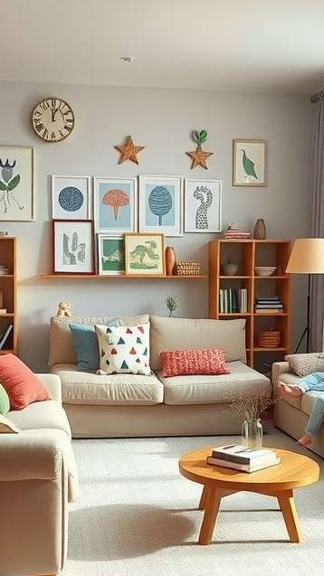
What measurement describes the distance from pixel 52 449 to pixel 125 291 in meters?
3.99

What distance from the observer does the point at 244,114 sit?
719 centimetres

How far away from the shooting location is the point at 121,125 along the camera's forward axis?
6969 mm

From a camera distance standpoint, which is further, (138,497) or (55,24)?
(55,24)

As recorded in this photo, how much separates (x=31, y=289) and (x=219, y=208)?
180 cm

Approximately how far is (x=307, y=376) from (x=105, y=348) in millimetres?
1521

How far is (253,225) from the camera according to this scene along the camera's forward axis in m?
7.23

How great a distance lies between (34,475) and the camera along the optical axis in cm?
313

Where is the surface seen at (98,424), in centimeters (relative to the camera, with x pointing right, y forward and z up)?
(-46, 579, -98)

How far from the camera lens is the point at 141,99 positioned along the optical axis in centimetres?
699

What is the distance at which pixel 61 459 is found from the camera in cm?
317

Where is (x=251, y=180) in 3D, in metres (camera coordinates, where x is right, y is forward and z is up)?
(0.79, 7.21, 0.96)

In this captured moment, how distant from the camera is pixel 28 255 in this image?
22.6ft

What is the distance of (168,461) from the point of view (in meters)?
5.19

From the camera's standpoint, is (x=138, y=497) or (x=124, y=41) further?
(x=124, y=41)

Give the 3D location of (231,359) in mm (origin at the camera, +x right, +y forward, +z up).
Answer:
(567, 6624, -586)

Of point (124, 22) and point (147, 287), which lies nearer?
point (124, 22)

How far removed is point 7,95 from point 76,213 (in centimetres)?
114

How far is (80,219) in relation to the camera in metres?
6.92

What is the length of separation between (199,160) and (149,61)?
3.89 ft

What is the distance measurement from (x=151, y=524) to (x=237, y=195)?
3.88 m

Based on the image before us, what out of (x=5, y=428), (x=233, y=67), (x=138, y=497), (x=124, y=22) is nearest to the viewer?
(x=5, y=428)

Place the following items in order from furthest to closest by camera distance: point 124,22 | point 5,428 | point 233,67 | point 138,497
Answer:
point 233,67 → point 124,22 → point 138,497 → point 5,428
